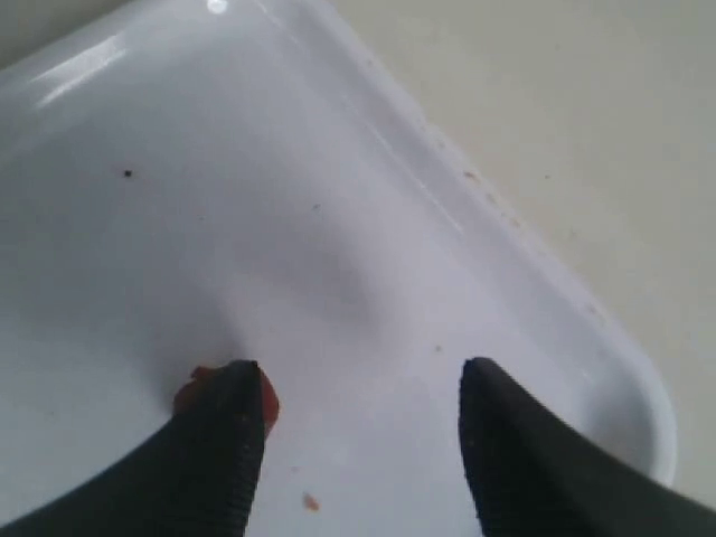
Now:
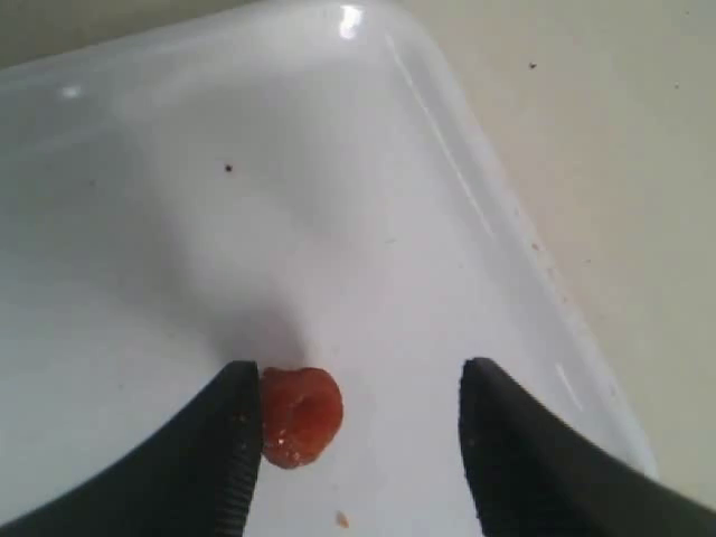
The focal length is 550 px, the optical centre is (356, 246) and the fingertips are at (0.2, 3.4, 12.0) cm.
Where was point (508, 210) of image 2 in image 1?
[434, 147]
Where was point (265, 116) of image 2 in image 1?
[157, 114]
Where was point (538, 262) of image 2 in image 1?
[478, 192]
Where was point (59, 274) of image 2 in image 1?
out of view
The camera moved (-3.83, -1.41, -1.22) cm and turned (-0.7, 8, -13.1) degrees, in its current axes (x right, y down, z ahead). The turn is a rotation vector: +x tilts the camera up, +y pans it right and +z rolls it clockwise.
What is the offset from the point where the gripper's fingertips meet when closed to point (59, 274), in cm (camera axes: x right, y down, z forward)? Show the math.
In image 1: out of view, so can't triangulate
Estimated depth ≈ 13.9 cm
Right of the camera = (x − centre x) × depth ÷ focal length = (59 − 356) × 13.9 ÷ 550 = -7.5 cm
Down from the camera = (y − centre y) × depth ÷ focal length = (274 − 246) × 13.9 ÷ 550 = 0.7 cm
From the fingertips = (right, down, depth) − fingertips = (-7.5, 0.7, 13.9) − (0.2, 3.4, 12.0) = (-7.7, -2.7, 1.9) cm
Between the fingers? no
